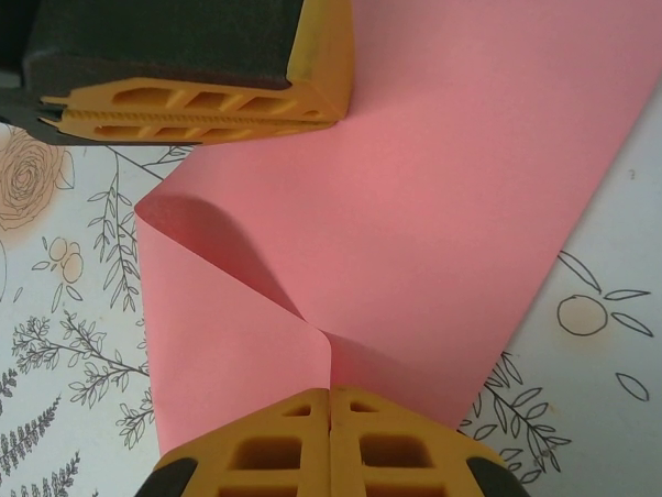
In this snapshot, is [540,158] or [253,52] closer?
[253,52]

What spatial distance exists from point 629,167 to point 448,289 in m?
0.04

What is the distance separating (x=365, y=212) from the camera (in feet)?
0.33

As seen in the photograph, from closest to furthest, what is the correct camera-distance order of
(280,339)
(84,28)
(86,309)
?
(84,28) → (280,339) → (86,309)

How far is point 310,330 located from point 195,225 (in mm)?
45

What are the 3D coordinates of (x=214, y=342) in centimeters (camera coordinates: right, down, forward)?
(-2.9, 2.4, 10.9)

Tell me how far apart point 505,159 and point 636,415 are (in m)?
0.05

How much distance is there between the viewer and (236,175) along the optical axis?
117 mm

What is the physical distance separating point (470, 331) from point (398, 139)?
46 mm

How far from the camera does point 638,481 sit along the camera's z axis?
7.5 centimetres

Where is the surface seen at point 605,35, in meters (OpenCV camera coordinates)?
(0.059, -0.045, 0.092)

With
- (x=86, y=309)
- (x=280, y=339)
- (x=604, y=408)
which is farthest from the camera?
(x=86, y=309)

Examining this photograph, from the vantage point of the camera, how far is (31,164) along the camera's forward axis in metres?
0.16

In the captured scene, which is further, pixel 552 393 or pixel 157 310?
pixel 157 310

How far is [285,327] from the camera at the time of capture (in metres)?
0.10

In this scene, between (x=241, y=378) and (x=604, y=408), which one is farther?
(x=241, y=378)

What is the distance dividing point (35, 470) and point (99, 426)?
1.07 inches

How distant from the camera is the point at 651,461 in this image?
75 mm

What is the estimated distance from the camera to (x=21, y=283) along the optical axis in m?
0.14

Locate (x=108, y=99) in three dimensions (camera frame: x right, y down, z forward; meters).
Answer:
(-0.035, -0.023, 0.067)

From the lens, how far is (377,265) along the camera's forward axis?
0.10 m

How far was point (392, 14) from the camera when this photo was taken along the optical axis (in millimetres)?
111
